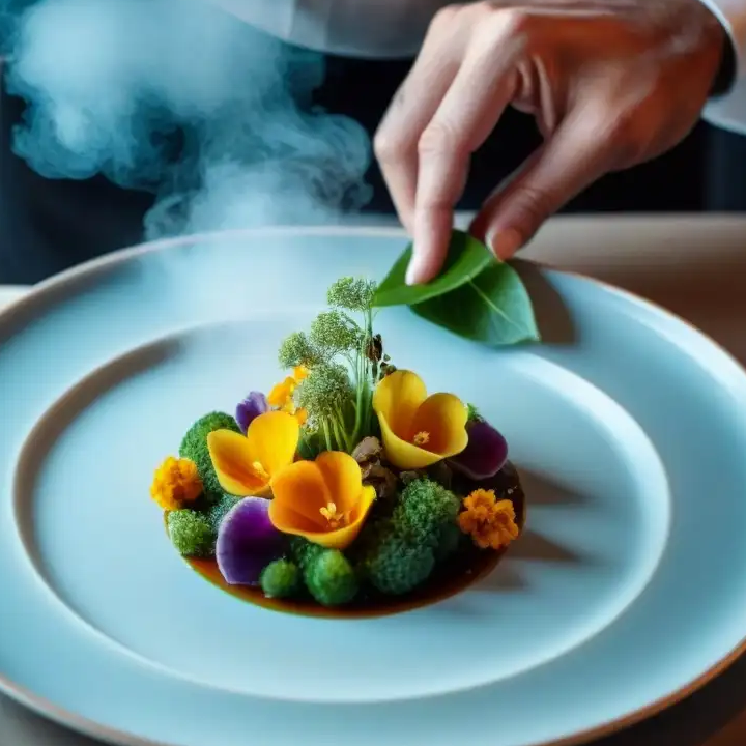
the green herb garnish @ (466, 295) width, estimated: 1.2 inches
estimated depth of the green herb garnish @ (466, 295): 21.9 inches
